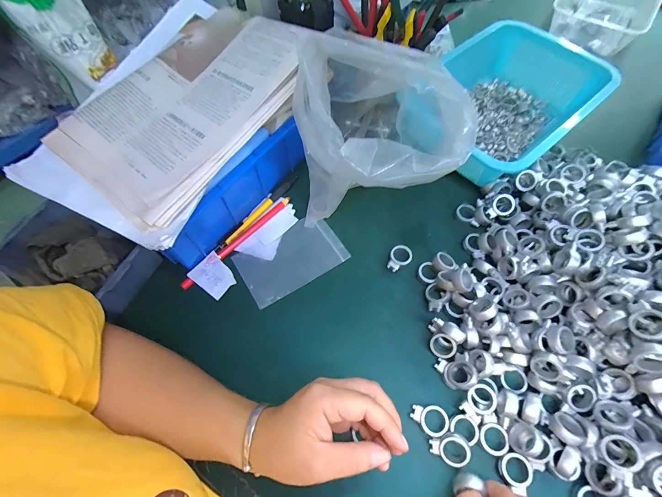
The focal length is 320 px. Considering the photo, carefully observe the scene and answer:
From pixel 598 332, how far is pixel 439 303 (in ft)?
0.47

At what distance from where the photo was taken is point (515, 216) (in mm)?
393

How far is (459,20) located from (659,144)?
17.38 inches

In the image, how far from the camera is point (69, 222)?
0.41 metres

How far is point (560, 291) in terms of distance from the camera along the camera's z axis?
34.4 cm

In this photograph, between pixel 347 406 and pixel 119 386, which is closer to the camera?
pixel 347 406

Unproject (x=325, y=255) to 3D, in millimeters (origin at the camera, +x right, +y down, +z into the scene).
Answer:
(-7, 9, 399)

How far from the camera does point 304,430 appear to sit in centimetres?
23.6

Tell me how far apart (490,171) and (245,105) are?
0.31 metres

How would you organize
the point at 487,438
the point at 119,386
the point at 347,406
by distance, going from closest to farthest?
1. the point at 347,406
2. the point at 119,386
3. the point at 487,438

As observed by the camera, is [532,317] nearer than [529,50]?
Yes

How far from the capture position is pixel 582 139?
1.517 ft

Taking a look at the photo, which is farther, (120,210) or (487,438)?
(120,210)

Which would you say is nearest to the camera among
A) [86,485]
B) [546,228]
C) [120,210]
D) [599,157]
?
[86,485]

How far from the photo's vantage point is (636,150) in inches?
17.96

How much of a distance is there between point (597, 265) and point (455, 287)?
132mm

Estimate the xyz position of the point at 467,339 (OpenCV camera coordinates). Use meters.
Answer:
(0.140, 0.093, 0.327)

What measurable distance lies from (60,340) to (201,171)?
18.3cm

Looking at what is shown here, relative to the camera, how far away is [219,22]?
438 millimetres

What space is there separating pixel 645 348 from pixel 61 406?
44.4 cm

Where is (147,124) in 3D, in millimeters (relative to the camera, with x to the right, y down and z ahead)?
(-222, -150, 388)

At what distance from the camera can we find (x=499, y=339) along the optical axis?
1.064 feet

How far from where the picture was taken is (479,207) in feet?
1.32
